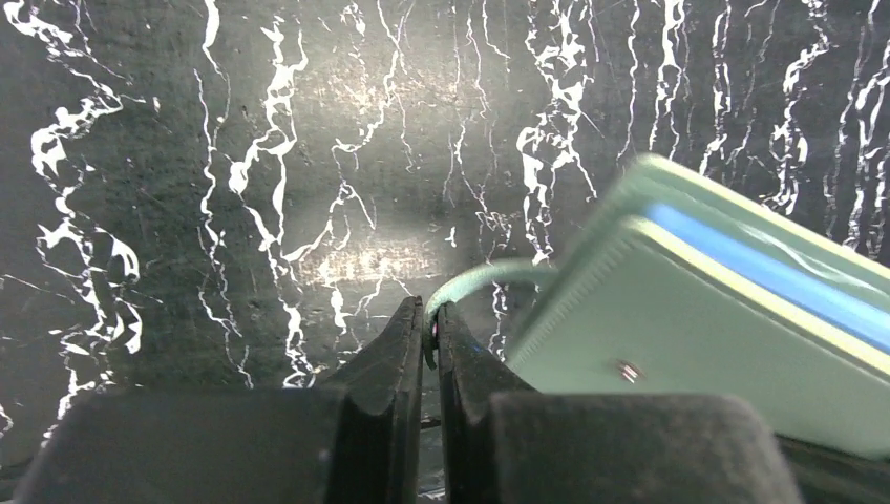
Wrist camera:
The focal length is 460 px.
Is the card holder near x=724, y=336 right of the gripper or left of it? The answer is right.
